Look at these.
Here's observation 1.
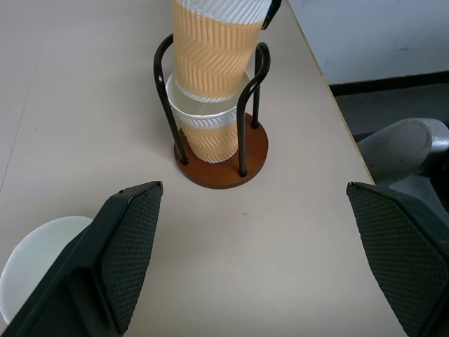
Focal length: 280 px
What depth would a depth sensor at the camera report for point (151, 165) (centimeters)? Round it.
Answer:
31 cm
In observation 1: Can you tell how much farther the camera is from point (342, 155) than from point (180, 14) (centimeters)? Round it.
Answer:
14 cm
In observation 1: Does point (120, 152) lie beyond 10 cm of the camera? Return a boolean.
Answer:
True
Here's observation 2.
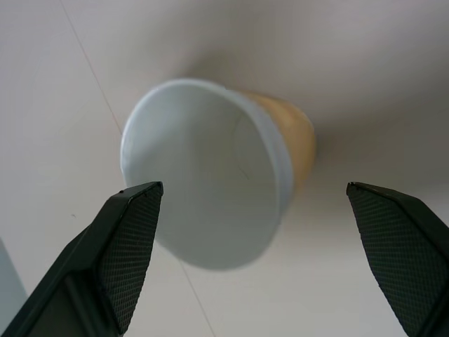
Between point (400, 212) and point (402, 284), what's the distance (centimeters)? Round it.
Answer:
2 cm
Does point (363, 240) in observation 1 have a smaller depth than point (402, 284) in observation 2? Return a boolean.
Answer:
False
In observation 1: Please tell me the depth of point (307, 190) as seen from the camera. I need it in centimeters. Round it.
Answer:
29 cm
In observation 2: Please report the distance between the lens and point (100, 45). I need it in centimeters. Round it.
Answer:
24 cm
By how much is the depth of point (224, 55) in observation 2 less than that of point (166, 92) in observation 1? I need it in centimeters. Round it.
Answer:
5 cm
